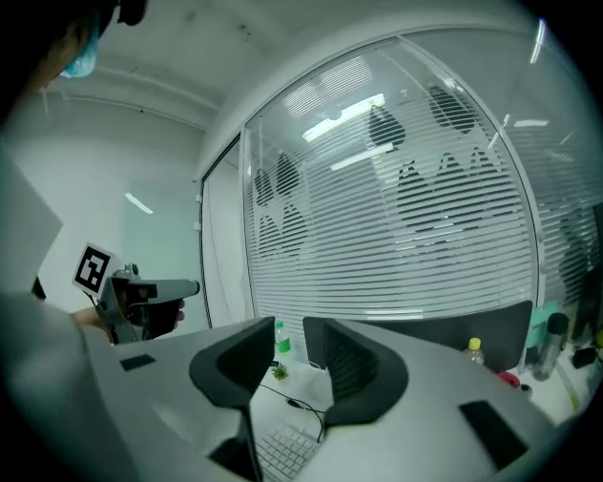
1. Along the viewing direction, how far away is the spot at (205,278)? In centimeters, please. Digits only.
132.0
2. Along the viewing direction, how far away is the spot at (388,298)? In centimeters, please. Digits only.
41.7
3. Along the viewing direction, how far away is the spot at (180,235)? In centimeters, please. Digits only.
123.0
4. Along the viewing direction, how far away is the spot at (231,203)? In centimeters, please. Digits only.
135.6
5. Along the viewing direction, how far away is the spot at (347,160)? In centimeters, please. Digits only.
54.3
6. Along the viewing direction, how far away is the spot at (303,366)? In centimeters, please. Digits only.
50.5
